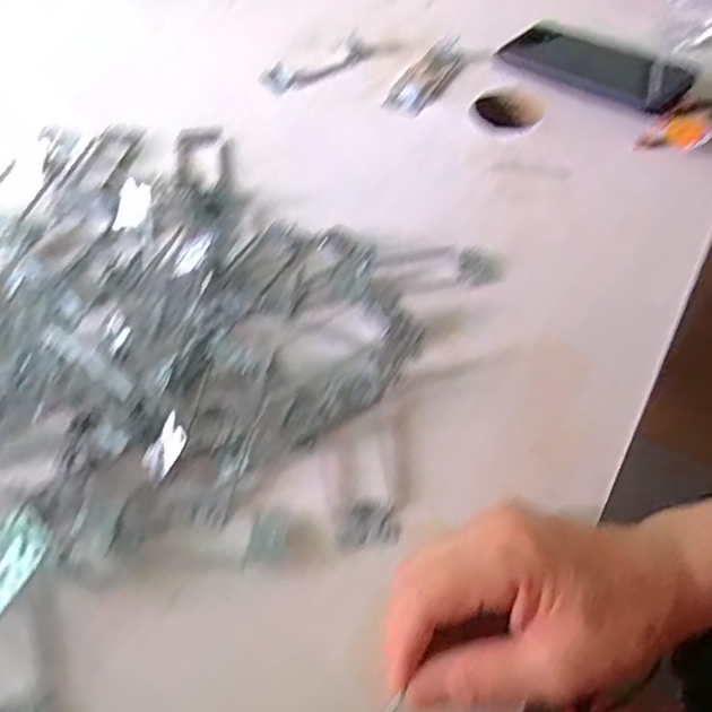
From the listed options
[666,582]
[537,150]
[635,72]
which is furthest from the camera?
[635,72]

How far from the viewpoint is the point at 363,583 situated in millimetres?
339

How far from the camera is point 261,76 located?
613 mm

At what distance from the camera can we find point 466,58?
24.10 inches

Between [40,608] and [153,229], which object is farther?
[153,229]

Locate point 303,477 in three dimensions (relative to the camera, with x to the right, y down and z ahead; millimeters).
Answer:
(-29, 68, 366)

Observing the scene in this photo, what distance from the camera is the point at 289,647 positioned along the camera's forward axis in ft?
1.059

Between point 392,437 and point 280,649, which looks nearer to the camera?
point 280,649

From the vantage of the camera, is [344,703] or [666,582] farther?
[344,703]

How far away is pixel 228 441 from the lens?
377mm

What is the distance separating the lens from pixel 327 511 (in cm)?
35.6

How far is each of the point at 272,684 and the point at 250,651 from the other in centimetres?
1.8

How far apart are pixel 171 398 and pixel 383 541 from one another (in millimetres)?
146

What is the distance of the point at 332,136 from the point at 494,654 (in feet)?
1.411

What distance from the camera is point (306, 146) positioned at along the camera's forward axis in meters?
0.568

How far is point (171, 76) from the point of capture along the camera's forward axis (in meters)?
0.655

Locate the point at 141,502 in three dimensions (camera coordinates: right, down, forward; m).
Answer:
(-0.118, 0.080, 0.361)

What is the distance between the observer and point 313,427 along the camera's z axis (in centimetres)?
38.3

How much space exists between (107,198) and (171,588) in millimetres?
297

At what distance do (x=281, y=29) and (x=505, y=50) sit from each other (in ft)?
0.734

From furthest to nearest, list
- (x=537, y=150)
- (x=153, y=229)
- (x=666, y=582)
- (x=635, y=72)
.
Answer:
(x=635, y=72) → (x=537, y=150) → (x=153, y=229) → (x=666, y=582)

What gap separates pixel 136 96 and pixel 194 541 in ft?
1.617

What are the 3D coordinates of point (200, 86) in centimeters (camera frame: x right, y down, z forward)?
(-14.9, -25.8, 63.1)
